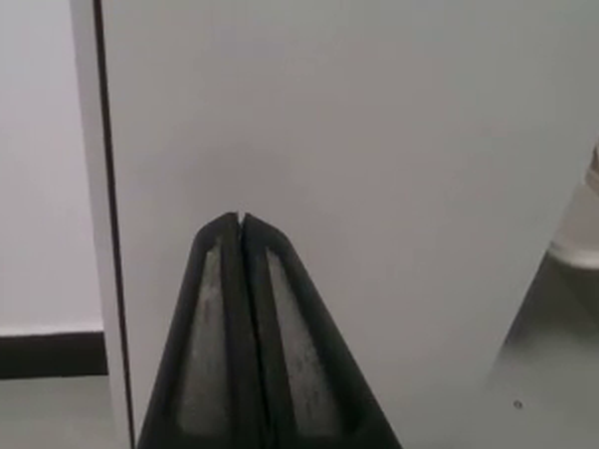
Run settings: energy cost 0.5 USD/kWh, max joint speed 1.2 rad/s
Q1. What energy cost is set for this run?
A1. The energy cost is set to 0.5 USD/kWh.

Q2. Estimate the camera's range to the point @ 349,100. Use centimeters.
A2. 33.9 cm

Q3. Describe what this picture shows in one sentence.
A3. A dark two-fingered gripper with its tips together points at a plain pale panel, with a white wall and black baseboard strip on the left and a partly visible white object at the right edge.

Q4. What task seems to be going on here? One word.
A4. Opening

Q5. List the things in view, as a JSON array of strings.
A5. ["gripper fingers", "pale flat panel", "white wall", "black baseboard strip", "floor", "white object at right edge"]

